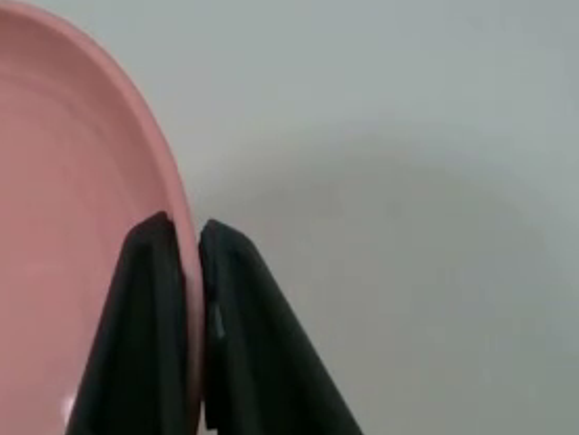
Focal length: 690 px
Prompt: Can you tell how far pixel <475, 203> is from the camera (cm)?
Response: 21.8

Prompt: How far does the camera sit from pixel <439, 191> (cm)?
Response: 22.4

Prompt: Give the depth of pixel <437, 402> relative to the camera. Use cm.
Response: 18.7

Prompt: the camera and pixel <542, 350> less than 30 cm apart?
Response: Yes.

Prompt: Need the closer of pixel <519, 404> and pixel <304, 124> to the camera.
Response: pixel <519, 404>

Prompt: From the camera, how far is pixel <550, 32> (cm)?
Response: 24.6

